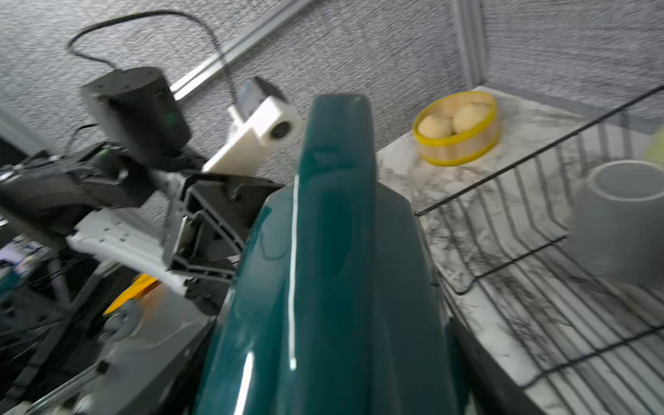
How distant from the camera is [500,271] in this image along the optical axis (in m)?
0.368

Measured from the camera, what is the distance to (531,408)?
6.0 centimetres

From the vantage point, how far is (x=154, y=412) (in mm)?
63

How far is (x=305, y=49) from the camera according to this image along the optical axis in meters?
0.604

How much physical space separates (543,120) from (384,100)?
36.0cm

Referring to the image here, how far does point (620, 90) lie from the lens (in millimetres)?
409

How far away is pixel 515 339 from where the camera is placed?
0.313 meters

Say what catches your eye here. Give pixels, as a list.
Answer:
- dark teal mug (329, 267)

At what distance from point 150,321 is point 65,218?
0.543 m

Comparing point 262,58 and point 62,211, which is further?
point 262,58

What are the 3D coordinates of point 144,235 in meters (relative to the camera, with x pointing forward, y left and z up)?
(0.433, 0.323, -0.044)

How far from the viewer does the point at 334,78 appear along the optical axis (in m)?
0.649

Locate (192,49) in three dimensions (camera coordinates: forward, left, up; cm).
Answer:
(56.4, 32.4, 34.3)

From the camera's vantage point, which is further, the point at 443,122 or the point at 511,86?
the point at 511,86

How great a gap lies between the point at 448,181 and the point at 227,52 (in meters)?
0.565

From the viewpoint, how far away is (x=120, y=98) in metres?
0.194

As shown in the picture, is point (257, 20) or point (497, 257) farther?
point (257, 20)

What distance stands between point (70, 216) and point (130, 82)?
0.275 metres
